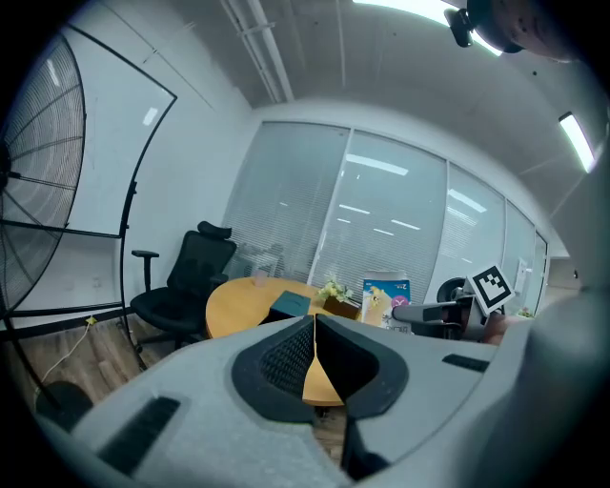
Q1. Tell me how far into the scene the spot at column 207, row 141 sits, measured from the camera. Answer in centimeters. Reply in plain English.
A1. The camera is 104.5cm from the spot at column 207, row 141.

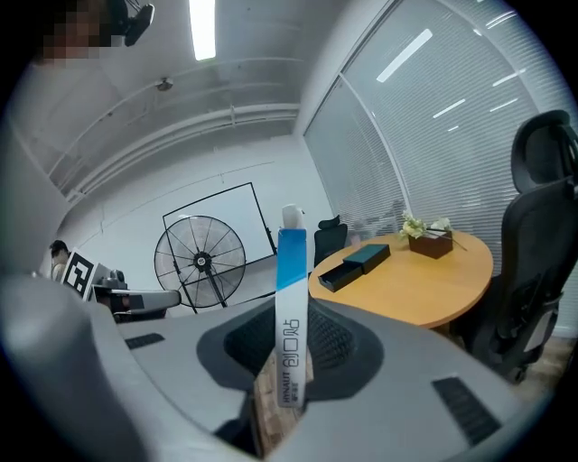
Q2. Tell me how far into the scene the spot at column 345, row 188 sits, measured from the camera. Answer in centimeters. Reply in plain English.
A2. The camera is 152.3cm from the spot at column 345, row 188.

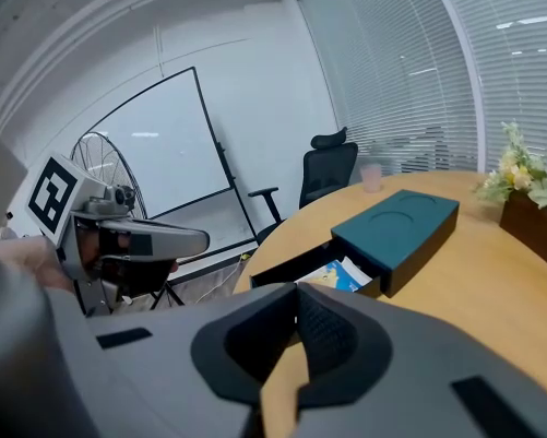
Q3. Tell me how far into the scene the spot at column 390, row 189 sits, measured from the camera. Answer in centimeters. Reply in plain English.
A3. The camera is 50.0cm from the spot at column 390, row 189.

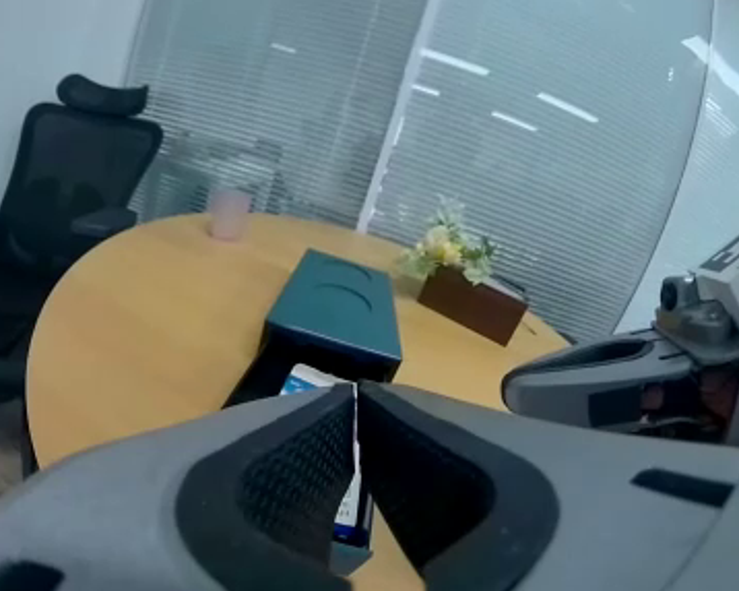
Q4. Tell me how far into the scene the spot at column 572, row 220 sits, measured from the camera. Answer in centimeters. Reply in plain English.
A4. The camera is 94.4cm from the spot at column 572, row 220.

